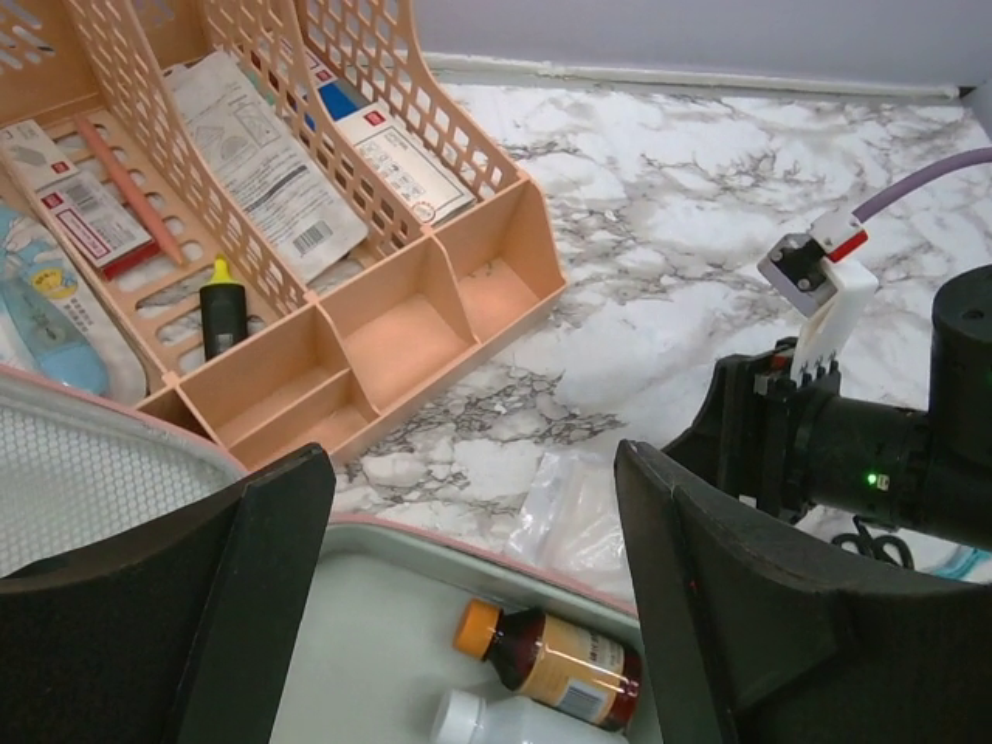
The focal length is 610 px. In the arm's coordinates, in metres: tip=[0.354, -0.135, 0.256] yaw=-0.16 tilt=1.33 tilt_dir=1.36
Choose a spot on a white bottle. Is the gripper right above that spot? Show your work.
White bottle: at (467, 721)
Going straight down, the gripper lands at: (401, 582)
Offset right in the image ≈ 0.035 m
Offset up in the image ≈ -0.071 m
Image right, in the arm's axes = (cos(yaw), sin(yaw)) = (cos(-0.16), sin(-0.16)) = (0.987, -0.159)
Image up, in the arm's axes = (-sin(yaw), cos(yaw)) = (0.159, 0.987)
Move = offset right · image right + offset up · image up = 0.035 · (0.987, -0.159) + (-0.071) · (0.159, 0.987) = (0.023, -0.076) m
Goal = tip + move = (0.354, -0.135) + (0.023, -0.076) = (0.377, -0.211) m
Length of the move = √(0.023² + (-0.076)²) = 0.079 m
Lined up (within 0.02 m)? 0.079 ≥ 0.02, so no
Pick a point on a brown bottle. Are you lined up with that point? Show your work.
Brown bottle: at (554, 664)
Going straight down, the gripper lands at: (401, 582)
Offset right in the image ≈ 0.078 m
Offset up in the image ≈ -0.045 m
Image right, in the arm's axes = (cos(yaw), sin(yaw)) = (cos(-0.16), sin(-0.16)) = (0.987, -0.159)
Image up, in the arm's axes = (-sin(yaw), cos(yaw)) = (0.159, 0.987)
Move = offset right · image right + offset up · image up = 0.078 · (0.987, -0.159) + (-0.045) · (0.159, 0.987) = (0.070, -0.057) m
Goal = tip + move = (0.354, -0.135) + (0.070, -0.057) = (0.424, -0.192) m
Length of the move = √(0.070² + (-0.057)²) = 0.090 m
Lined up (within 0.02 m)? 0.090 ≥ 0.02, so no
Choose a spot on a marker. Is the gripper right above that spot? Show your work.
Marker: at (219, 310)
Going straight down, the gripper lands at: (401, 582)
Offset right in the image ≈ -0.124 m
Offset up in the image ≈ 0.156 m
Image right, in the arm's axes = (cos(yaw), sin(yaw)) = (cos(-0.16), sin(-0.16)) = (0.987, -0.159)
Image up, in the arm's axes = (-sin(yaw), cos(yaw)) = (0.159, 0.987)
Move = offset right · image right + offset up · image up = -0.124 · (0.987, -0.159) + 0.156 · (0.159, 0.987) = (-0.098, 0.174) m
Goal = tip + move = (0.354, -0.135) + (-0.098, 0.174) = (0.256, 0.039) m
Length of the move = √((-0.098)² + 0.174²) = 0.200 m
Lined up (within 0.02 m)? 0.200 ≥ 0.02, so no
